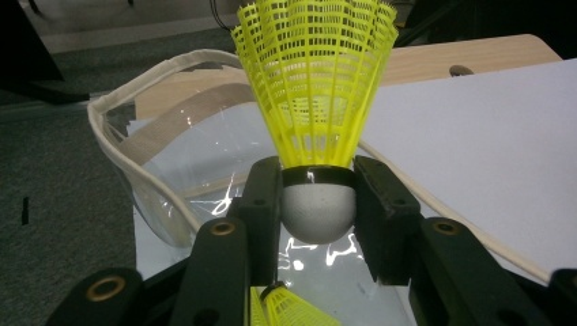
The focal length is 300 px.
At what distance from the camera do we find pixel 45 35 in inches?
53.70

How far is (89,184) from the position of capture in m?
1.050

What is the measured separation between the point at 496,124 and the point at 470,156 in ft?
0.296

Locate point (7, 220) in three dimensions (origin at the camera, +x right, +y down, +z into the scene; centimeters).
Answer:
(-92.2, 18.8, 96.0)

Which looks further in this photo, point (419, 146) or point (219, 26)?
point (219, 26)

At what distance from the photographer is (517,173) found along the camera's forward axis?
1.343ft

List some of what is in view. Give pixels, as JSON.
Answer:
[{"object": "yellow skirt", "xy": [316, 75]}]

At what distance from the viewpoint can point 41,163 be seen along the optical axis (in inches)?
42.10

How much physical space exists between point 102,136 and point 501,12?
5.549 feet

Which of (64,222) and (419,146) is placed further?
(64,222)

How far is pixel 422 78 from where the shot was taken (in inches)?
20.34

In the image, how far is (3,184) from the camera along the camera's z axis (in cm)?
101.8

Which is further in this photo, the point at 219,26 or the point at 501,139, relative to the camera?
the point at 219,26

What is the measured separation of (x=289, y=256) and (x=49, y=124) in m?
1.286

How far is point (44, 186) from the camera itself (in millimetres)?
1030

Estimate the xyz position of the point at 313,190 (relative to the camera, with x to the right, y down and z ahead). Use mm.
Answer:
(8, 9, 92)

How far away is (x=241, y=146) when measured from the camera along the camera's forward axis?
375mm

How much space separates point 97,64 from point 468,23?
175.5 centimetres
